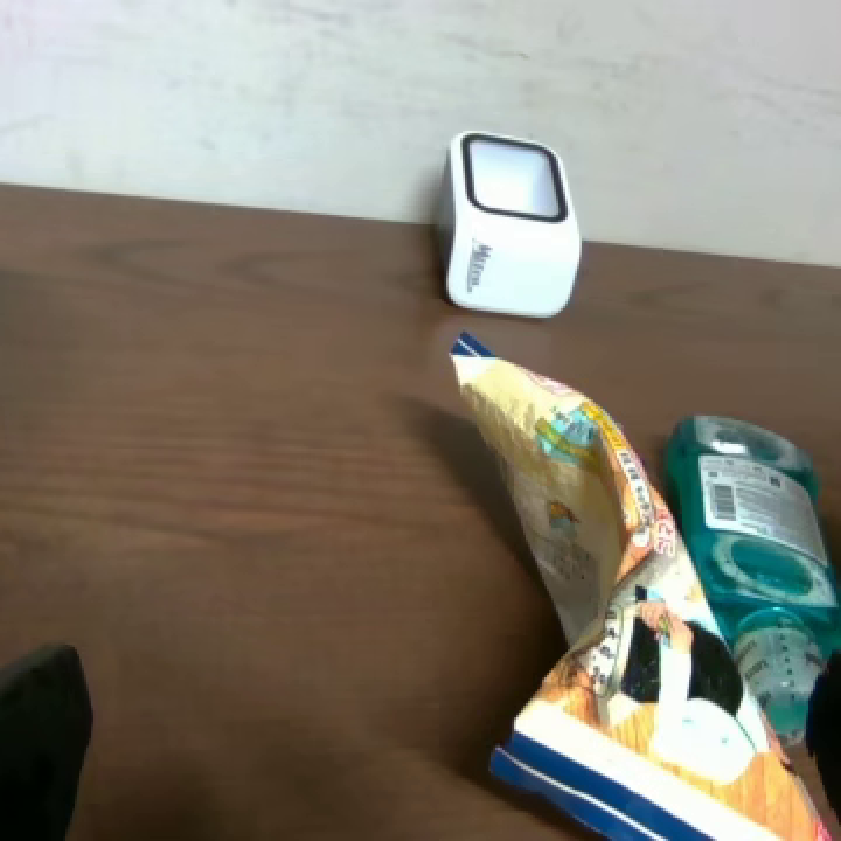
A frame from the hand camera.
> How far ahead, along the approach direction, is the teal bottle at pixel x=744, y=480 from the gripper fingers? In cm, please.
24.3
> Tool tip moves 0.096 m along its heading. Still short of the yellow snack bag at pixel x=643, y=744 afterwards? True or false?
false
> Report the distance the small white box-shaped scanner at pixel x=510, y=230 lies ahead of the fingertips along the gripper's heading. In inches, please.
16.9
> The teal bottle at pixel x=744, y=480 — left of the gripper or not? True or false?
false
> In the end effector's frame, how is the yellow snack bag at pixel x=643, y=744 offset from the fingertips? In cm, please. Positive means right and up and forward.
(5.3, -9.1, 7.1)
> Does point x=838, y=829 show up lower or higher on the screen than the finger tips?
lower
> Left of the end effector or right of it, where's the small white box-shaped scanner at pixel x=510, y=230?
right
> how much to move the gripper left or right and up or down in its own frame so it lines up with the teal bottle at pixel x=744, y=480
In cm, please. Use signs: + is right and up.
(14.4, -11.2)
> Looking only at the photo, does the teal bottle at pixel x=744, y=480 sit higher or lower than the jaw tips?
higher
